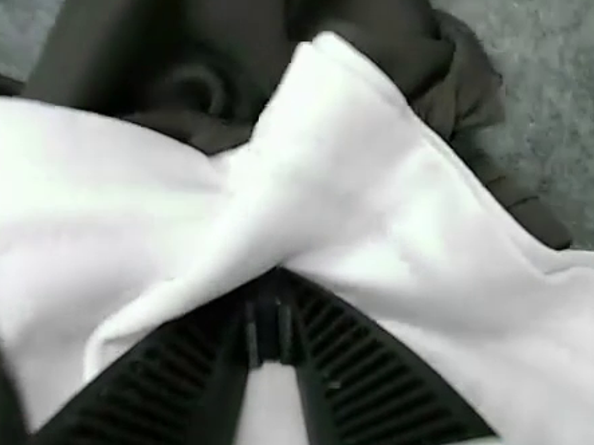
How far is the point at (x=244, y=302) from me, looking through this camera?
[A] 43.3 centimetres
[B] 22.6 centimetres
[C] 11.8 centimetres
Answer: C
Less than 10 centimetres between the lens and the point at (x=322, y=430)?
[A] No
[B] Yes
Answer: B
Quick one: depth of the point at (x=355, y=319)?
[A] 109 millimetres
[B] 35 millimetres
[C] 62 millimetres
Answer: A
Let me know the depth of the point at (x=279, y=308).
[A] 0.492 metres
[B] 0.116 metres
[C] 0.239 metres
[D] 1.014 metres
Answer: B
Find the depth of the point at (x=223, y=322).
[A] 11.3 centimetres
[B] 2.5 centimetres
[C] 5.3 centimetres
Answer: A
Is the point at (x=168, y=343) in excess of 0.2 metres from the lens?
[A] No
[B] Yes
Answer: A
